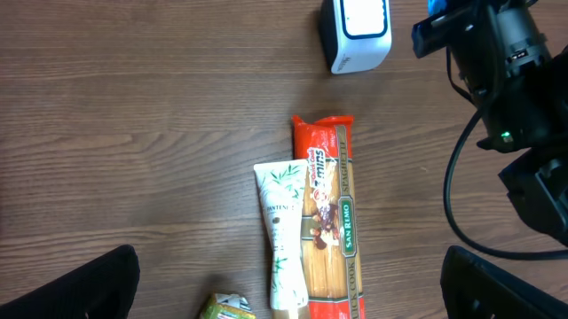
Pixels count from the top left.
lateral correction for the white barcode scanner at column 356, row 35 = Right
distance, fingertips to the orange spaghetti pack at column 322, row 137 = 316 mm
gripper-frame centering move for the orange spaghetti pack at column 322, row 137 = 52 mm to the right; 76 mm down
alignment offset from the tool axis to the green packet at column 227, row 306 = 66 mm to the left; 227 mm down
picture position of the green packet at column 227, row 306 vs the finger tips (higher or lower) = Lower
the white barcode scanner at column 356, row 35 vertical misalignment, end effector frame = 51 mm up
